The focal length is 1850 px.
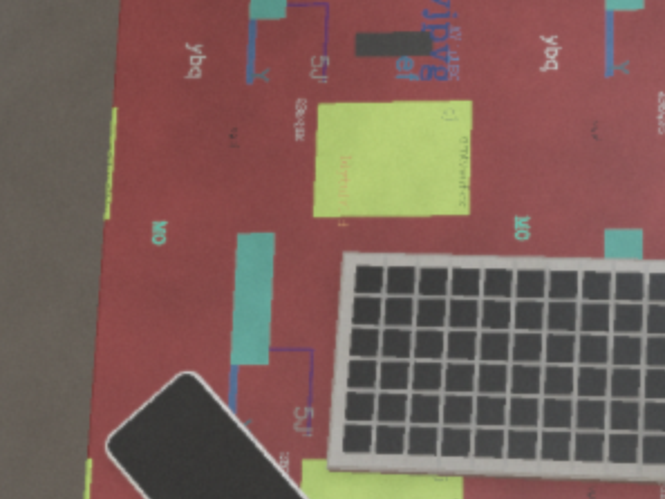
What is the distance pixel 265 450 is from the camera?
1.077 m

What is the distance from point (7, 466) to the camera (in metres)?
2.045

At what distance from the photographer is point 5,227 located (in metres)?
2.129

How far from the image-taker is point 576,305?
3.481 ft

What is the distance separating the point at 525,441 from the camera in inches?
40.97

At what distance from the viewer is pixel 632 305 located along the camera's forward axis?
3.453 ft

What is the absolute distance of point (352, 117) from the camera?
1.135 m

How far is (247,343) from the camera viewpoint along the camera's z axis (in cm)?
110.5
